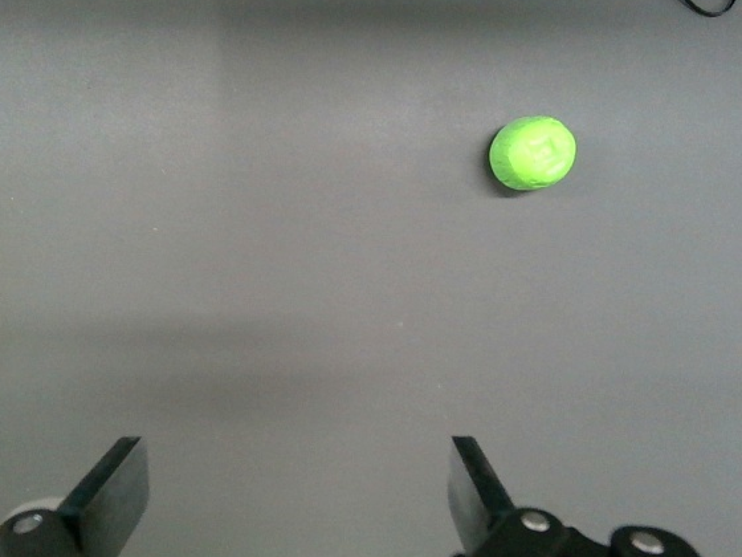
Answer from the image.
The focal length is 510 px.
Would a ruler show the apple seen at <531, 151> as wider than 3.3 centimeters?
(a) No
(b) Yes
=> b
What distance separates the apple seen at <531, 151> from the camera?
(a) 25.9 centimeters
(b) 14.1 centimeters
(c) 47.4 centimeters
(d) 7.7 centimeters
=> c
